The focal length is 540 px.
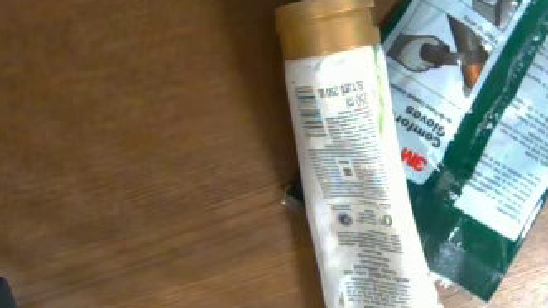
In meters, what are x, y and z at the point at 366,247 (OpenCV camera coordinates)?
(0.046, 0.045, 0.267)

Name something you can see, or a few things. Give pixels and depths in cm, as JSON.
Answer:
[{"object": "gold cap", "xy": [328, 24], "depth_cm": 23.6}]

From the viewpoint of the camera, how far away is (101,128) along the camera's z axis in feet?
0.911

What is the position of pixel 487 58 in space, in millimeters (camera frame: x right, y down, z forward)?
(116, -52, 285)

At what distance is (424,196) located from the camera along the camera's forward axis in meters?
0.298

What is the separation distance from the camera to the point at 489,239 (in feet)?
1.012

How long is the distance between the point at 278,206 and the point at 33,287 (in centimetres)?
13.4

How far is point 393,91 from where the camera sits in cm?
28.2

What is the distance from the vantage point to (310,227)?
0.925 feet

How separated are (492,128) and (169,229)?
0.185 meters

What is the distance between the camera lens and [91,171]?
0.281 metres

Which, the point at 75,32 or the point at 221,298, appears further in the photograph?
the point at 221,298

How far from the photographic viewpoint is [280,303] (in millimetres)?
307

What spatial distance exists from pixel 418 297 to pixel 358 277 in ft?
0.099

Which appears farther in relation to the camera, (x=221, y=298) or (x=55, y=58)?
(x=221, y=298)

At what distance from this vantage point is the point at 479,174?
0.297m

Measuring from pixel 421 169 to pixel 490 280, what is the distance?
0.084 m

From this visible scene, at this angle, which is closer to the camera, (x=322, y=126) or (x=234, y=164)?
(x=322, y=126)
